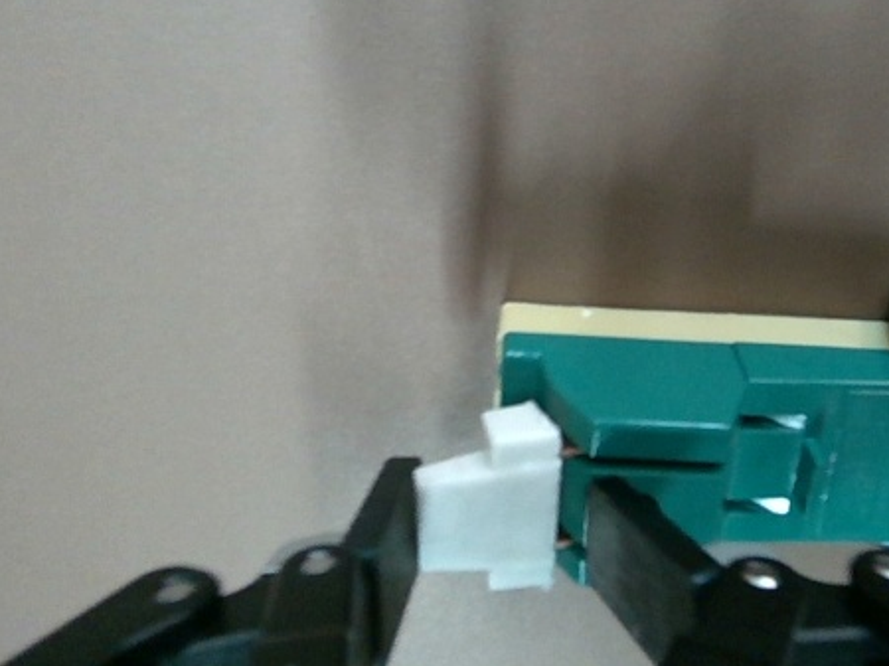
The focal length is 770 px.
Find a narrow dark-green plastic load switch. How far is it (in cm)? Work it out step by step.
Pixel: (832, 433)
Edge pixels: (763, 539), (774, 318)
Span in pixels = √((774 - 763)² + (539 - 318)²) = 221 px
Actual span ≈ 5.1 cm
Distance from the camera = focal length · actual span / span in pixels = 770 · 5.1 / 221 = 17.8 cm
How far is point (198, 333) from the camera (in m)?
0.189
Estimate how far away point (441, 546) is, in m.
0.147
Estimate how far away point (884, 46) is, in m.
0.171
